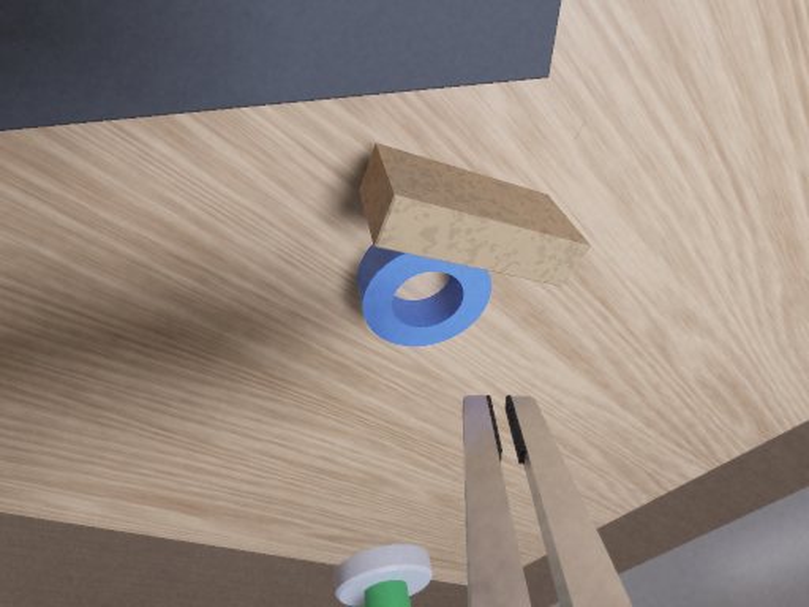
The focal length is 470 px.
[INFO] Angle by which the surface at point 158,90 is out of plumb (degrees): 90 degrees
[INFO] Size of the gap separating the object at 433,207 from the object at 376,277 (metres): 0.005m
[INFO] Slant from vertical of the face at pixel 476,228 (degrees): 89 degrees
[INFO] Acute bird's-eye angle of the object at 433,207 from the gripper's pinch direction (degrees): 22 degrees
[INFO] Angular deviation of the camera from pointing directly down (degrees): 43 degrees
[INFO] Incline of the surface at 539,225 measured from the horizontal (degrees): 89 degrees
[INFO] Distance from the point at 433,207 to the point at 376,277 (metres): 0.050m
